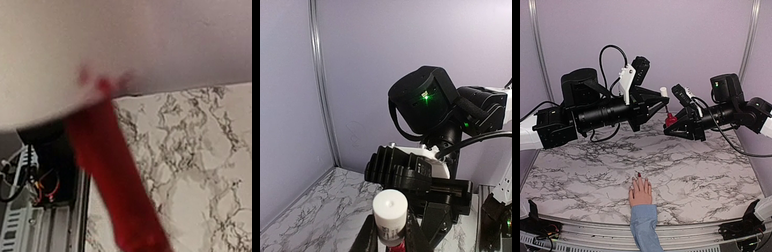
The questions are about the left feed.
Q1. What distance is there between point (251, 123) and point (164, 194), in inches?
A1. 8.1 in

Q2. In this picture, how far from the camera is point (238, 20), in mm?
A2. 740 mm

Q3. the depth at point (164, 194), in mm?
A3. 564 mm

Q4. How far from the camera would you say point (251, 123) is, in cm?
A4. 65.0 cm

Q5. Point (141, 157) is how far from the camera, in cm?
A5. 63.6 cm

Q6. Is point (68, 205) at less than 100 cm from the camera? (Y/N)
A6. Y

